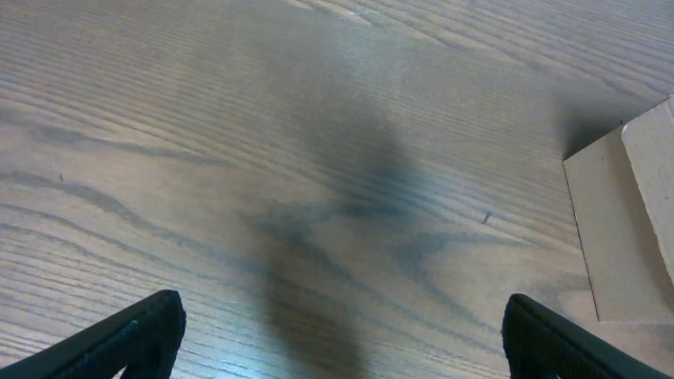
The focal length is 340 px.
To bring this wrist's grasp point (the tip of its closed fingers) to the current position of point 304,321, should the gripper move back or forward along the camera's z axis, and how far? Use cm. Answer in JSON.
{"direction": "forward", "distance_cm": 14.2}

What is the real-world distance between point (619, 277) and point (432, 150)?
0.16 metres

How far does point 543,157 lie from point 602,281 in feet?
0.36

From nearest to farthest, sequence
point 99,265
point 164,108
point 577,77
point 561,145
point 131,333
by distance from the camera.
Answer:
point 131,333 → point 99,265 → point 164,108 → point 561,145 → point 577,77

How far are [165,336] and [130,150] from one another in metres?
0.23

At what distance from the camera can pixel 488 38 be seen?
1.130ft

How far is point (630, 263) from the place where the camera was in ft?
0.75

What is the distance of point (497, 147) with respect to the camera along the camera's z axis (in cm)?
30.0

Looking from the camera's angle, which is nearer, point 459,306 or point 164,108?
point 459,306

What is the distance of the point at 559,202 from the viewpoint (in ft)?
0.94

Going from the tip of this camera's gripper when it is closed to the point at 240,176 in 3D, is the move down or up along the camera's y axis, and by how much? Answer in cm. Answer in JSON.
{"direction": "up", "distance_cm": 4.5}

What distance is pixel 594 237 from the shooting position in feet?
0.86

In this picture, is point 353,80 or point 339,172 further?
point 353,80

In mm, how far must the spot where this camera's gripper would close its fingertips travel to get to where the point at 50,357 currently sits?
62

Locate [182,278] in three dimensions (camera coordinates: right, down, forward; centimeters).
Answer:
(-11.1, 6.2, 23.9)

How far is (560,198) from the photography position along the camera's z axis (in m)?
0.29

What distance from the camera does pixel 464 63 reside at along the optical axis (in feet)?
1.08

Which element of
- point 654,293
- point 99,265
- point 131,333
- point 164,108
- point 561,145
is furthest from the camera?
point 561,145

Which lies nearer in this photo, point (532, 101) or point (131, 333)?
point (131, 333)

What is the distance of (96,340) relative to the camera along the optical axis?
0.07 meters

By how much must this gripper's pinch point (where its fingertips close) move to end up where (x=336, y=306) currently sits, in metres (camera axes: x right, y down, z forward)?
(-0.002, 0.049, 0.147)

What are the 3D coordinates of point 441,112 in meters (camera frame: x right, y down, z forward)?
(0.092, -0.070, 0.308)

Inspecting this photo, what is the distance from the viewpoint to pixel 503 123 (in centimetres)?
30.9

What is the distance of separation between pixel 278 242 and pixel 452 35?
10.46 inches

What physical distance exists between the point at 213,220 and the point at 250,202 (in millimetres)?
30

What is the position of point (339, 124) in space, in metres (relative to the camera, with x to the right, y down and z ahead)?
(0.000, -0.056, 0.294)

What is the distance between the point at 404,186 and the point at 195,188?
6.50 inches
